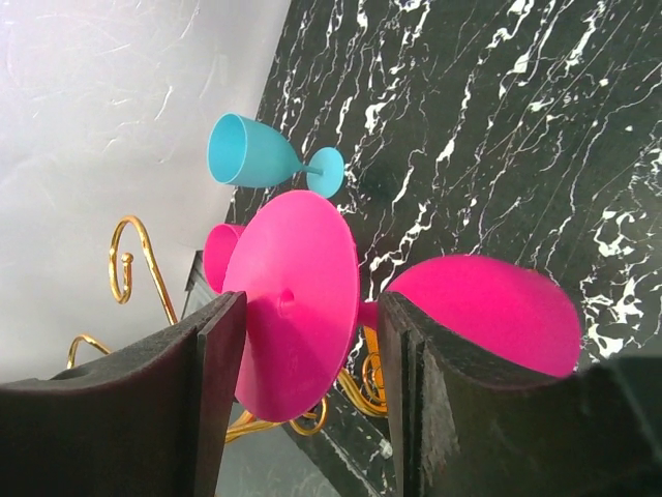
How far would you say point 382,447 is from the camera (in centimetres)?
50.7

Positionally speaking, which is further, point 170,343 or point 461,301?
point 461,301

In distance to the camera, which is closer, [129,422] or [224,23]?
[129,422]

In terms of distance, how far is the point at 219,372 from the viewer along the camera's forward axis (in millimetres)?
114

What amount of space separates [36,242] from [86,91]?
24.5 centimetres

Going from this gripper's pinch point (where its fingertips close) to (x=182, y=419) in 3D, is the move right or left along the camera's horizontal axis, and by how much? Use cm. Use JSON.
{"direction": "left", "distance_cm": 2.4}

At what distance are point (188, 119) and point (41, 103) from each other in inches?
8.04

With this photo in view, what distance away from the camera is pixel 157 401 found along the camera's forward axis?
0.072 metres

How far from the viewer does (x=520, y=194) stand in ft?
1.313

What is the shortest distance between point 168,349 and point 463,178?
1.347 ft

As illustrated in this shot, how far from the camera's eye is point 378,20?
1.744 ft

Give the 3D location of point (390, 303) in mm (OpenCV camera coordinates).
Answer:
(19, 16, 130)

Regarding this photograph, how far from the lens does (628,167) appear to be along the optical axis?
0.341 meters

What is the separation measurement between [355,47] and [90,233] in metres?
0.511

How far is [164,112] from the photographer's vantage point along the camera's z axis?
2.130 feet

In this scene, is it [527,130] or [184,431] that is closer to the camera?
[184,431]

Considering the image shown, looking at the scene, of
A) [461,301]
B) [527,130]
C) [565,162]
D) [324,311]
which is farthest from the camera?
[527,130]

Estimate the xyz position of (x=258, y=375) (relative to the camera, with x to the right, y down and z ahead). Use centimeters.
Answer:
(-2.5, 4.1, 13.7)

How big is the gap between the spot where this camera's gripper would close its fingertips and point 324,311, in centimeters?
2.5

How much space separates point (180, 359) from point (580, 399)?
73mm

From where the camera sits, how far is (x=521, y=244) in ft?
1.305

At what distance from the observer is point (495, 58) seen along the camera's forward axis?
1.383 ft

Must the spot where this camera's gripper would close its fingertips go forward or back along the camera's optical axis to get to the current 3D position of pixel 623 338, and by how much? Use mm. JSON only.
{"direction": "forward", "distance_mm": 189}

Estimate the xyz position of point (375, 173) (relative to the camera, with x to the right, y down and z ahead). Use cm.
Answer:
(5.7, -10.2, 52.5)

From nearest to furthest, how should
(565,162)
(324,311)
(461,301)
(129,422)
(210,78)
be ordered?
(129,422) < (324,311) < (461,301) < (565,162) < (210,78)

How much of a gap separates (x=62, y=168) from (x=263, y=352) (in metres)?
0.615

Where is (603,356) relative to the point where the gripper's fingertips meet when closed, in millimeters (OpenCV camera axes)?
(243, 73, 199)
